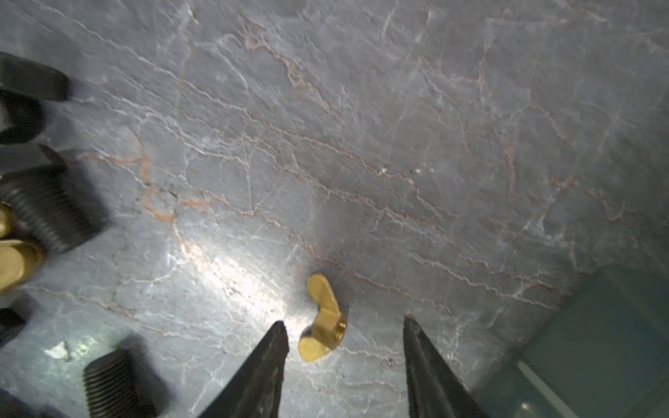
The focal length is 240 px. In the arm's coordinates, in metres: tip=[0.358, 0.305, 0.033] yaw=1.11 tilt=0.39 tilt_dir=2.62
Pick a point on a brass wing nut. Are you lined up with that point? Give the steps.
Brass wing nut: pixel (323, 317)
Going straight down, the gripper lands at: (348, 311)
Gap right in the picture ≈ -0.012 m
Gap up in the picture ≈ 0.002 m
Picture right, in the arm's axes = (cos(yaw), sin(yaw)) = (cos(1.11), sin(1.11)) = (0.445, 0.896)
Picture up, in the arm's axes = (-sin(yaw), cos(yaw)) = (-0.896, 0.445)
Move = gap right · picture right + gap up · picture up = -0.012 · (0.445, 0.896) + 0.002 · (-0.896, 0.445) = (-0.007, -0.010) m
Target = tip + move = (0.358, 0.305) + (-0.007, -0.010) = (0.351, 0.295) m
Length of the move = √((-0.007)² + (-0.010)²) = 0.012 m
Lined up (within 0.02 m)? 0.012 < 0.02, so yes
